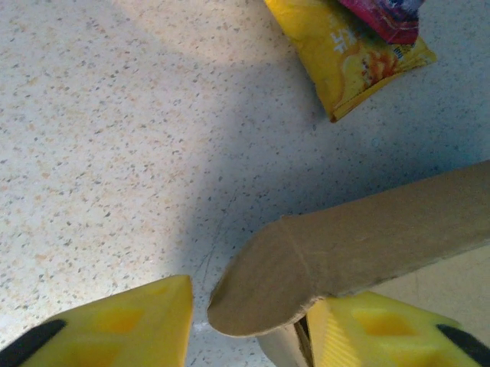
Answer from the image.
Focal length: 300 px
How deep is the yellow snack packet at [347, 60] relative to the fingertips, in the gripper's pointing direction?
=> around 184 millimeters
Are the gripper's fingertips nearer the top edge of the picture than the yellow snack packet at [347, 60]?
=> no
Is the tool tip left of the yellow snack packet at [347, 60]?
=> yes
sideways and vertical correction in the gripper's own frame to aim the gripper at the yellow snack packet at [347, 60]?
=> right: 76 millimeters, up: 53 millimeters
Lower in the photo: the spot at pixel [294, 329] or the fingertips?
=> the spot at pixel [294, 329]
